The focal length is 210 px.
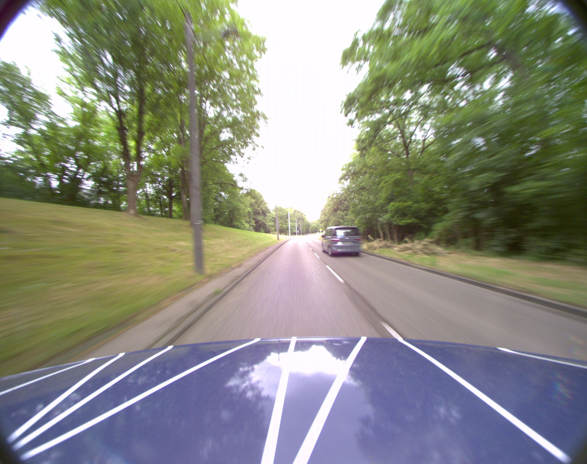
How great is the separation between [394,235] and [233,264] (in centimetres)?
1494

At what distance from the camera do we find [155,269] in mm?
7149

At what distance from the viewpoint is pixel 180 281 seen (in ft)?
21.4

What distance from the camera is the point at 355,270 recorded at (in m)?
8.89

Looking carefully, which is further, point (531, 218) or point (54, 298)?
point (531, 218)

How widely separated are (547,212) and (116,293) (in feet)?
42.8

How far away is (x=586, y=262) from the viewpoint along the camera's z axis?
7314mm

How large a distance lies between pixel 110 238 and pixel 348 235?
11812 millimetres

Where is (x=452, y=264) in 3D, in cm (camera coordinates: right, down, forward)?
(641, 122, 835)

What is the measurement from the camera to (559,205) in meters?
6.31

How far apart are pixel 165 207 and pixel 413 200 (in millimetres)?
39517

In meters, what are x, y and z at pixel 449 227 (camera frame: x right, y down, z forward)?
(8.68, -0.37, 11.55)

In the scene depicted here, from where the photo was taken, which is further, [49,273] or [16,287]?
[49,273]

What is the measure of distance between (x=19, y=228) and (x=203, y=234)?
11518mm

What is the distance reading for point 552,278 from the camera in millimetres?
5565

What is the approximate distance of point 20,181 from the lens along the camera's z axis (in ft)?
62.1

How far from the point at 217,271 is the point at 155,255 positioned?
275 centimetres

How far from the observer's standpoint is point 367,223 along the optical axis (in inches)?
955

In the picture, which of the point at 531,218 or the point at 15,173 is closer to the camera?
the point at 531,218

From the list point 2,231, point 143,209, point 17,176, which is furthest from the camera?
point 143,209

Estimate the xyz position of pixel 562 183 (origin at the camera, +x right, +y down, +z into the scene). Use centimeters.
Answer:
(783, -147, 602)

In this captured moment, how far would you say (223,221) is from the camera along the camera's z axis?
2288 inches

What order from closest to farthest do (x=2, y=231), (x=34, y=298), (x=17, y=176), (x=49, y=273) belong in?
(x=34, y=298) → (x=49, y=273) → (x=2, y=231) → (x=17, y=176)
